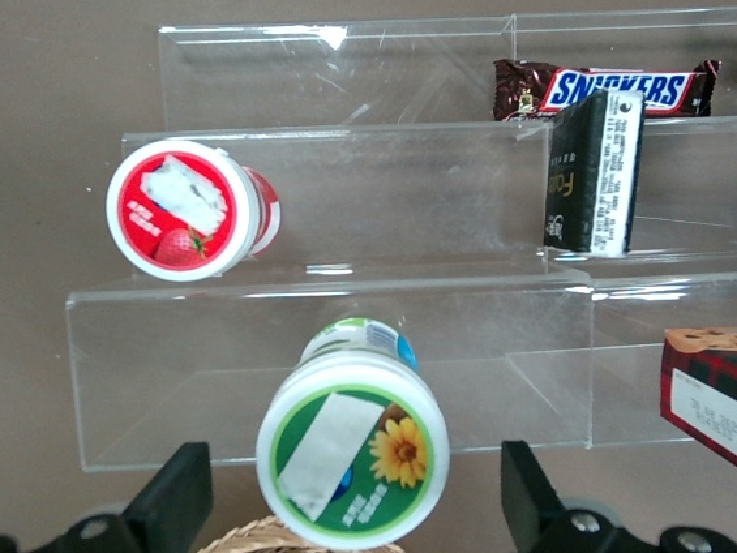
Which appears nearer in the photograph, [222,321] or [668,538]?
[668,538]

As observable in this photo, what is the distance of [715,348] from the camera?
18.7cm

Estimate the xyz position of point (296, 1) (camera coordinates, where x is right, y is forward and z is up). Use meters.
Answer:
(-0.050, 0.349, 0.191)

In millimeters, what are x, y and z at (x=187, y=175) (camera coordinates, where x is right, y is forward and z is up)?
(-68, 191, 38)

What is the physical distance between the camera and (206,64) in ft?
1.157

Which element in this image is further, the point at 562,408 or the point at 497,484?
the point at 497,484

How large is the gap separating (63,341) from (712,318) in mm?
410

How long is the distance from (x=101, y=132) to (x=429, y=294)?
27.6 centimetres

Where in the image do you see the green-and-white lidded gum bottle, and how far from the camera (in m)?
(351, 450), 0.141 m

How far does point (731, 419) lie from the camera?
6.77 inches

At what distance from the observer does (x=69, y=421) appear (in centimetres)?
37.9

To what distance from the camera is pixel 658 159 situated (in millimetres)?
323

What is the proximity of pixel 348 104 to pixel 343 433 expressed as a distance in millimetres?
270

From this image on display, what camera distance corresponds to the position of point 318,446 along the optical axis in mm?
141

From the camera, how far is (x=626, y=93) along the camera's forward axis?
0.215 metres

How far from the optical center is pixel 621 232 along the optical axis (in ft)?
0.733

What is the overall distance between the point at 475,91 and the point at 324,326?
22.3cm
